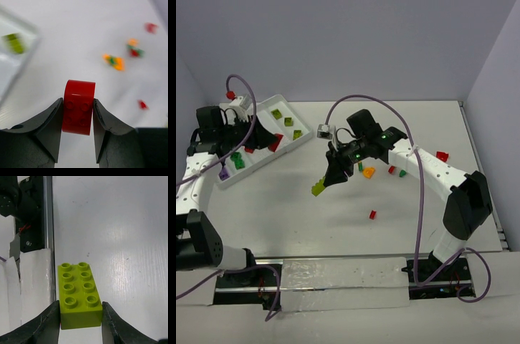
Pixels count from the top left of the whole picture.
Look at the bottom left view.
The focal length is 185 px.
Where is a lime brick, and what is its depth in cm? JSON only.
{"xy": [78, 288], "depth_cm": 14.8}
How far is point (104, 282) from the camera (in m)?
0.36
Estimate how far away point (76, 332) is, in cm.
37.2
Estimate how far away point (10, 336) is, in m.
0.08
